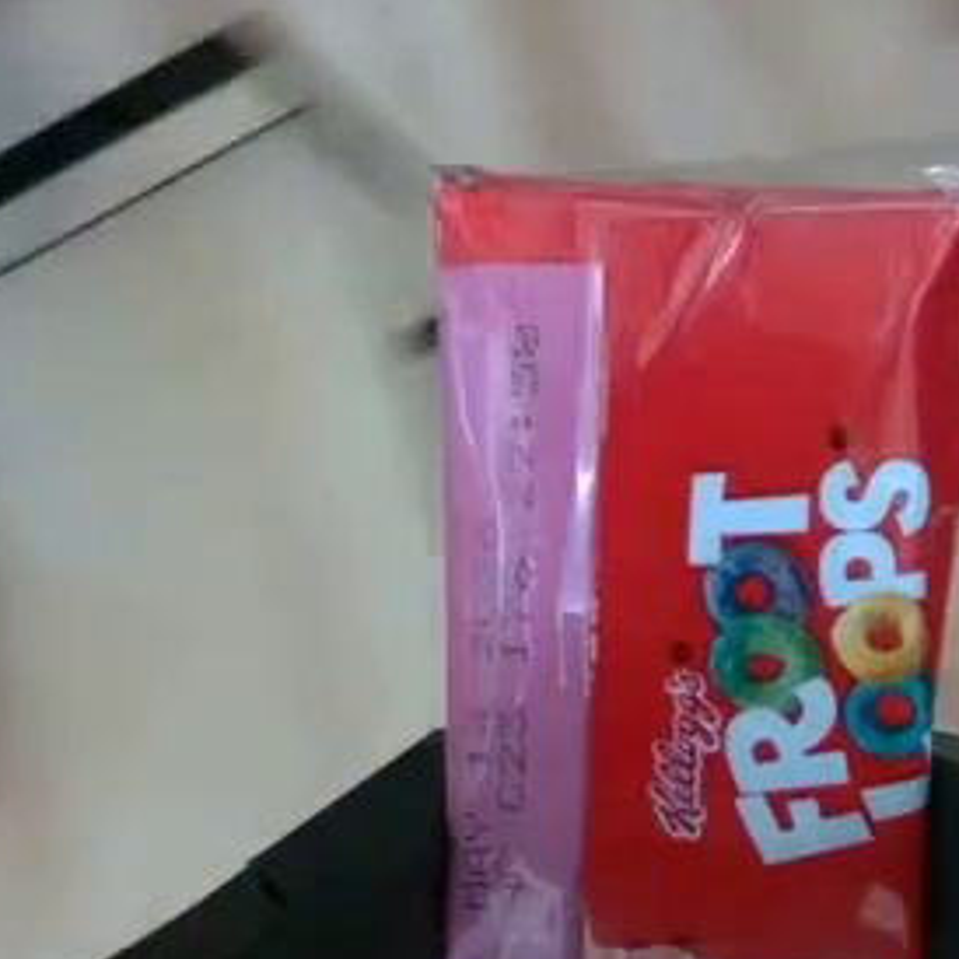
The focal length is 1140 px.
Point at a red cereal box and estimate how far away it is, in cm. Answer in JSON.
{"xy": [715, 337], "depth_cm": 8.1}
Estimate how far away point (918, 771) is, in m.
0.085
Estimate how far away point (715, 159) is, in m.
0.392
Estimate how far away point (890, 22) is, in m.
0.376
